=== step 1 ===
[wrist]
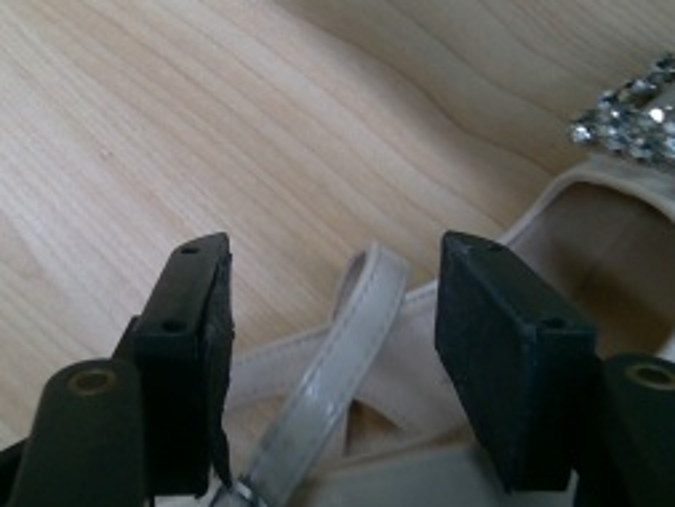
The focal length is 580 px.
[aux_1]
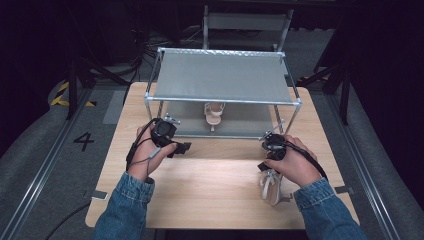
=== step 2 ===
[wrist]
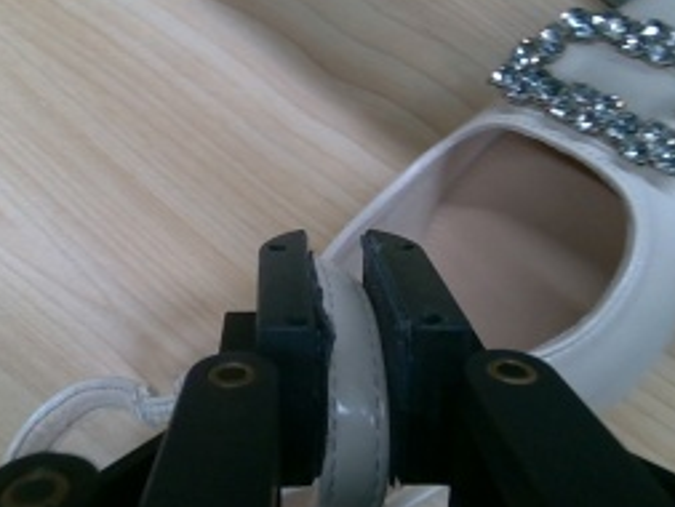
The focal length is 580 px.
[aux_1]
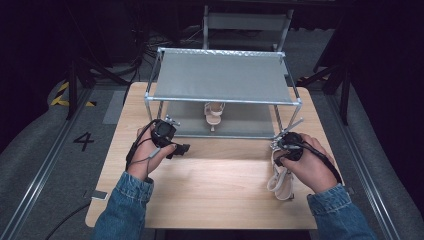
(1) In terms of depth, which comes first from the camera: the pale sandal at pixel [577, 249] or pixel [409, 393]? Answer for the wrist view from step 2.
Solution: pixel [409, 393]
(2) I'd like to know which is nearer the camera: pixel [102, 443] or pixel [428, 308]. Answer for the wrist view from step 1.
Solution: pixel [102, 443]
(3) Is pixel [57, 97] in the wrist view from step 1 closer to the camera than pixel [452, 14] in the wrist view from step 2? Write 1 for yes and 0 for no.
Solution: 1
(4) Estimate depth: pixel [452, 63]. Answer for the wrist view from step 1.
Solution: 15.6 cm
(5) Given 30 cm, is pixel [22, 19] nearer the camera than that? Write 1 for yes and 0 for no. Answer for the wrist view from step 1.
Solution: 1
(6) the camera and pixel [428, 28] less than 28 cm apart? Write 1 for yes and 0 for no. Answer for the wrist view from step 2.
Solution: 1
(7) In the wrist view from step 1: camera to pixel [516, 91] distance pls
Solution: 15.7 cm
